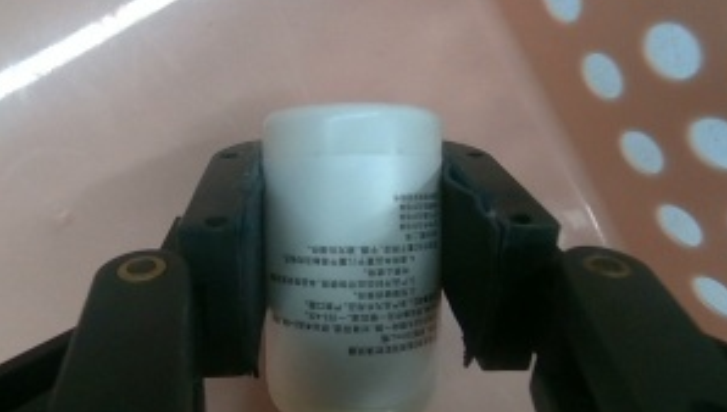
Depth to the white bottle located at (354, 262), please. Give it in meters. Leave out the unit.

0.079

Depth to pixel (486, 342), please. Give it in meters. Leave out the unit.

0.078

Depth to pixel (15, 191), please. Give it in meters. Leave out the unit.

0.099

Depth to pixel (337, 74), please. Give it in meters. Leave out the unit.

0.107

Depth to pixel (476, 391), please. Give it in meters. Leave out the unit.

0.117

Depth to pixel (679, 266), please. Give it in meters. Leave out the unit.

0.104

